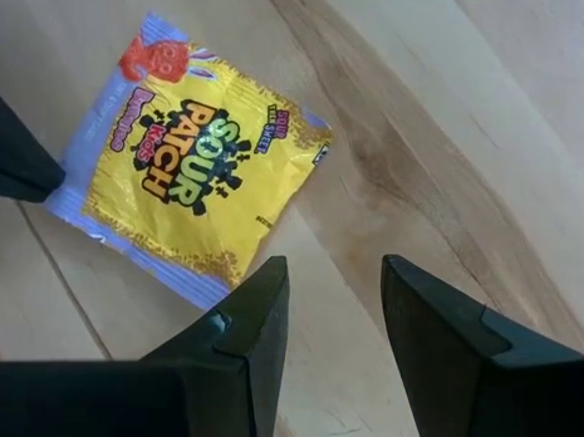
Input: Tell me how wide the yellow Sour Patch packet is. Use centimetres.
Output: 7.0 cm
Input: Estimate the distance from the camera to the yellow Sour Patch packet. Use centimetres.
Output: 14.0 cm, roughly.
